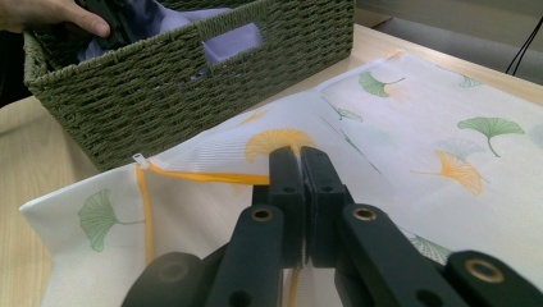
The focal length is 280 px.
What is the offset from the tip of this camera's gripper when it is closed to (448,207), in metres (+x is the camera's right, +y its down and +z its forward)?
(0.139, 0.039, 0.118)

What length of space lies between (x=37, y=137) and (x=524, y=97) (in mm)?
608

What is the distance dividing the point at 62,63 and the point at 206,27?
0.29 meters

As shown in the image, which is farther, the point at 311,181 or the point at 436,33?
the point at 436,33

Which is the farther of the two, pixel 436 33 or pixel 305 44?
pixel 436 33

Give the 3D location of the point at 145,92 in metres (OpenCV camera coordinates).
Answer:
(-0.123, -0.059, 0.272)

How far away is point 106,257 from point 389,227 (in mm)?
236

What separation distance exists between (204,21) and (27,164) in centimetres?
28.3

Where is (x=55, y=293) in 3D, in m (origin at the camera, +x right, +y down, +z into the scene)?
(-0.168, 0.110, 0.216)

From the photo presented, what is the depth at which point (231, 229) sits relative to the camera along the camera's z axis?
0.778 ft

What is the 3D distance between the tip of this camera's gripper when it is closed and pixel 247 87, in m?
0.24

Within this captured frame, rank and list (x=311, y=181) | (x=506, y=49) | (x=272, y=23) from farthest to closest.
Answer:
1. (x=506, y=49)
2. (x=272, y=23)
3. (x=311, y=181)

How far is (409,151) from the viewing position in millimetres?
276

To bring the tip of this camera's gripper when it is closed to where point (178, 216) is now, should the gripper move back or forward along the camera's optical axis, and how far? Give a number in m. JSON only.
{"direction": "forward", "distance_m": 0.135}

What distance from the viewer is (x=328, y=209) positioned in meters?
0.08

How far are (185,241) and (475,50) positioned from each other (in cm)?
137.2

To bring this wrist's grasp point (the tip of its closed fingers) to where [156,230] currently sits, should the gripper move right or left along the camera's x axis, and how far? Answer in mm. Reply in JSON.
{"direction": "left", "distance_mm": 107}

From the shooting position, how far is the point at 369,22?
4.362 feet

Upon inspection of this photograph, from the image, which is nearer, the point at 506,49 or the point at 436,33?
the point at 506,49

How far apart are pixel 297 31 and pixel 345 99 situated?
0.10 meters

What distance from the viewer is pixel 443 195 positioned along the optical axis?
0.24 m

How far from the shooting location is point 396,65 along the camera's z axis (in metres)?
0.38

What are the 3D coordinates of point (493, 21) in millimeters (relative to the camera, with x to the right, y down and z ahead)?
(862, -513, 1072)

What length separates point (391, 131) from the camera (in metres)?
0.30

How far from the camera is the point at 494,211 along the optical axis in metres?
0.22

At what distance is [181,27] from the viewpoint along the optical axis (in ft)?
0.86

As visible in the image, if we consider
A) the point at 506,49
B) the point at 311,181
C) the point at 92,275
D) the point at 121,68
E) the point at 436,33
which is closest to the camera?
the point at 311,181
